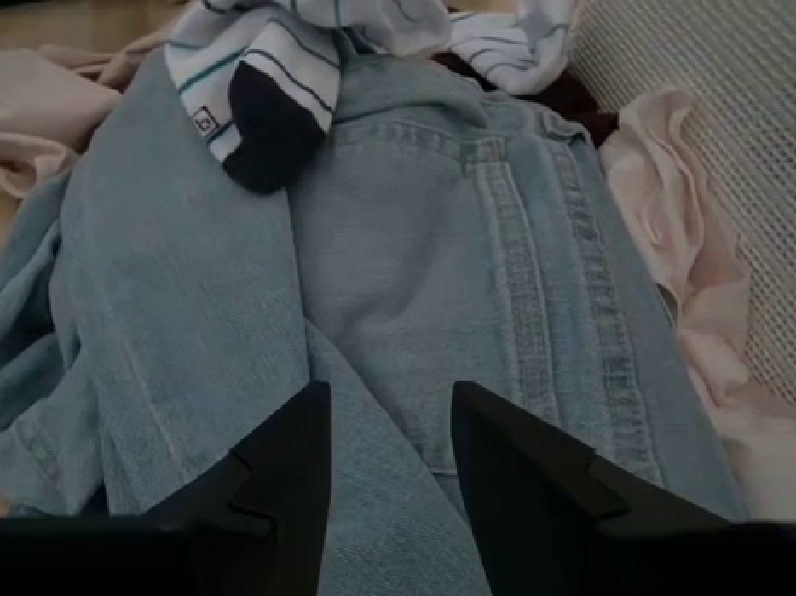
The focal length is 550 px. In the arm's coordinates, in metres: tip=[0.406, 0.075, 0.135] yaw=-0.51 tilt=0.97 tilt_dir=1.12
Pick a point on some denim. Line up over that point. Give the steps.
Denim: at (472, 271)
Going straight down, the gripper lands at: (391, 501)
Gap right in the image ≈ 0.034 m
Gap up in the image ≈ 0.079 m
Image right, in the arm's axes = (cos(yaw), sin(yaw)) = (cos(-0.51), sin(-0.51)) = (0.873, -0.488)
Image up, in the arm's axes = (-sin(yaw), cos(yaw)) = (0.488, 0.873)
Move = gap right × image right + gap up × image up = 0.034 × (0.873, -0.488) + 0.079 × (0.488, 0.873) = (0.068, 0.052) m
Target = tip + move = (0.406, 0.075) + (0.068, 0.052) = (0.474, 0.127) m
Length of the move = √(0.068² + 0.052²) = 0.086 m
Lined up to begin with (within 0.02 m)? 0.086 ≥ 0.02, so no
